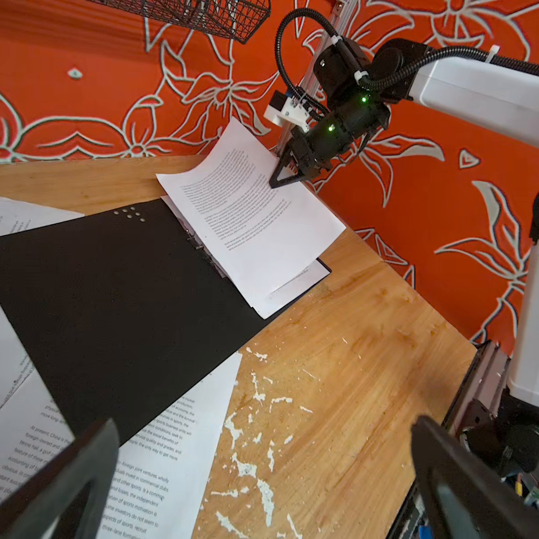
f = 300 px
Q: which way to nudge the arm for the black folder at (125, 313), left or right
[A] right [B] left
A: B
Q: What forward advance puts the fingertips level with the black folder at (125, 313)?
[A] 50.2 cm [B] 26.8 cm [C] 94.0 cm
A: B
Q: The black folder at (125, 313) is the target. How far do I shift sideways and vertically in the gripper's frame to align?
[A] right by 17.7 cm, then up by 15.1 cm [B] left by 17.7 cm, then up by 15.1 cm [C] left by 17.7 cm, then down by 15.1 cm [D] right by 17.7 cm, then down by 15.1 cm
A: C
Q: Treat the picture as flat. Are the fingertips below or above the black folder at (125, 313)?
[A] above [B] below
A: B
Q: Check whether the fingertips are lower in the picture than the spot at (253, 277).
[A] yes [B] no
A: A
